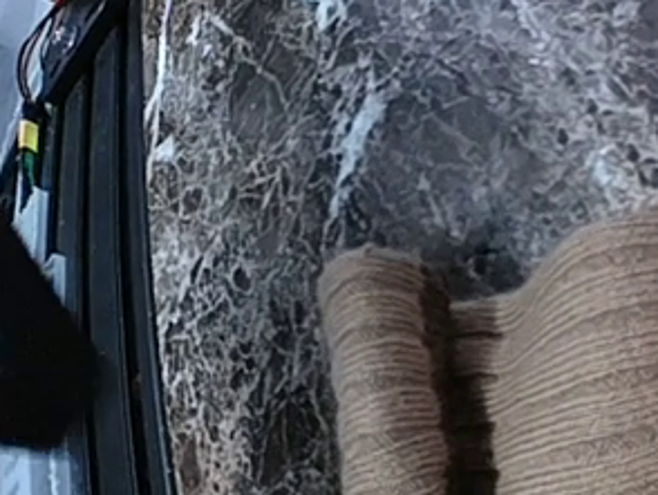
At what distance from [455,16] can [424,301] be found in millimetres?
59

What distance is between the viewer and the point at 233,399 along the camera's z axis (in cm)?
16.2

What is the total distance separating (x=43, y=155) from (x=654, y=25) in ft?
0.97

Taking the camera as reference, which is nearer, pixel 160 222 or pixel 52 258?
pixel 160 222

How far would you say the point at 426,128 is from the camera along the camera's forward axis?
13.7cm

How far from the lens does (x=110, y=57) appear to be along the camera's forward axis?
30.1cm

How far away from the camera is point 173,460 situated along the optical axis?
17.6 cm

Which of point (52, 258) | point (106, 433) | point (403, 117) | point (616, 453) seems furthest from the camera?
point (52, 258)

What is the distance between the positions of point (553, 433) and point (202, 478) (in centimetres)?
9.9

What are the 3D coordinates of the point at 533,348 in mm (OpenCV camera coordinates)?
(26, 13, 96)

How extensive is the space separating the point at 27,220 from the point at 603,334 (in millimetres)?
283

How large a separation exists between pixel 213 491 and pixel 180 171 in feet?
0.30

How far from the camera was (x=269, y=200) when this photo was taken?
0.17 m

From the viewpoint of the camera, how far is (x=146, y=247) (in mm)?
217

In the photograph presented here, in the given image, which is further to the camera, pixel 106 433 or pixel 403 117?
pixel 106 433

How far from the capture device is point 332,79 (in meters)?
0.17

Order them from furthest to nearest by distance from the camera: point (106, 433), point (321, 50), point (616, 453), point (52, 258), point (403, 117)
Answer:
point (52, 258) > point (106, 433) > point (321, 50) > point (403, 117) > point (616, 453)

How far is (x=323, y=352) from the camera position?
5.61 inches

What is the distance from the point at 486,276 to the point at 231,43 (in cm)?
12.6

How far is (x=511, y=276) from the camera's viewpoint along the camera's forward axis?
113 mm

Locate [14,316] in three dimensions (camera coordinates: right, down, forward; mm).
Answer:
(-42, 9, 97)

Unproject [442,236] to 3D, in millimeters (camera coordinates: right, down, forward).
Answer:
(19, -2, 127)

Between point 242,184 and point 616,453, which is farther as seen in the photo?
point 242,184
